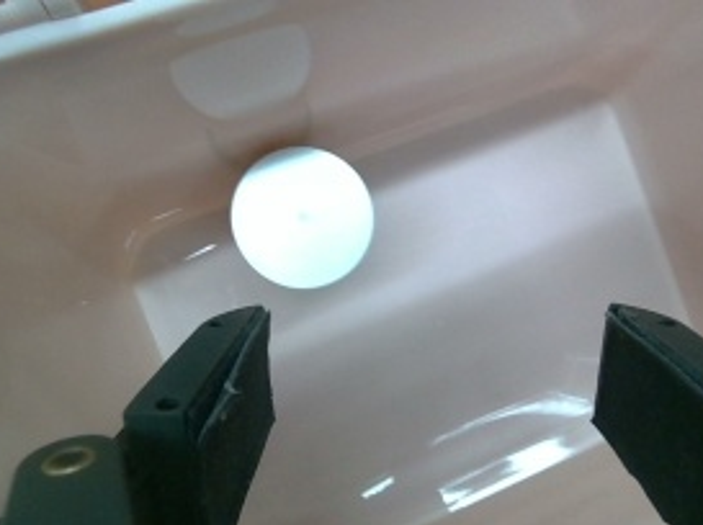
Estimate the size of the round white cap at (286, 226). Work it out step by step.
Physical span: about 4.0 cm
Endpoints: (241, 249), (368, 185)
Span in the image = sqrt((368 - 241)^2 + (249 - 185)^2) = 142 px
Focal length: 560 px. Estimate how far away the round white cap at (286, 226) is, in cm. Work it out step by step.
Depth = focal length * physical span / span in the image = 560 * 4.0 / 142 = 15.8 cm
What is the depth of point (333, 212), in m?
0.160
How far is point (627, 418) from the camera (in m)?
0.093
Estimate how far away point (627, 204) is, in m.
0.234
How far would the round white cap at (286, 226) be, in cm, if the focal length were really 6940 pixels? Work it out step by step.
Depth = focal length * physical span / span in the image = 6940 * 4.0 / 142 = 195.5 cm
